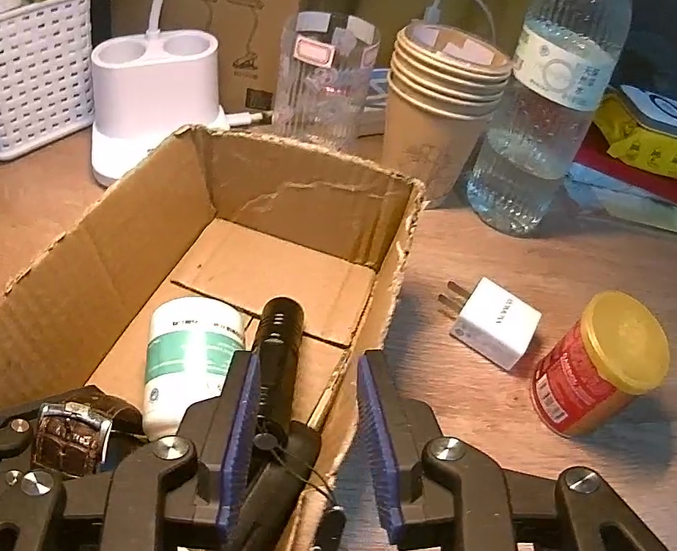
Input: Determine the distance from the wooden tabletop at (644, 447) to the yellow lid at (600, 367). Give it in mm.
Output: 98mm
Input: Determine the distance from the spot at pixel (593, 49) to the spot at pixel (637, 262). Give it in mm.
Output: 195mm
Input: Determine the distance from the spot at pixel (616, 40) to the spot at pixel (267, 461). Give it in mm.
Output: 274mm
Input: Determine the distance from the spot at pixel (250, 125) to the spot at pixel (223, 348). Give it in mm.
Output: 228mm
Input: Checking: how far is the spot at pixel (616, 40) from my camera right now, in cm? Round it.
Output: 20cm
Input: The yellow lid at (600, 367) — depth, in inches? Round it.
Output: 7in
